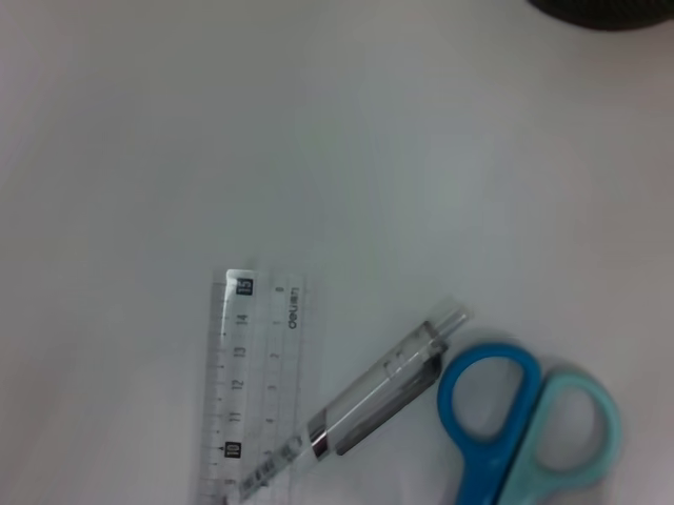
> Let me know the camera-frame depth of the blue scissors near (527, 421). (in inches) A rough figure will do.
8 in or so.
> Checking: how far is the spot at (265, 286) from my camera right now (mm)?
It's roughly 201 mm from the lens.
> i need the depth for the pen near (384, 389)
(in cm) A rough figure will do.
Close to 20 cm.
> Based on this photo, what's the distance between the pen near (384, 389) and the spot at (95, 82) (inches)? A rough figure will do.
6 in
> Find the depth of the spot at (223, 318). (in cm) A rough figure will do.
Estimated at 20 cm.
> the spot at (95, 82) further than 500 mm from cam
Nope
